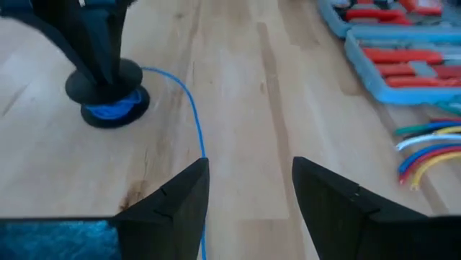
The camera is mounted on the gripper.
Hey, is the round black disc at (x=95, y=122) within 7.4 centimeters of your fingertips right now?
No.

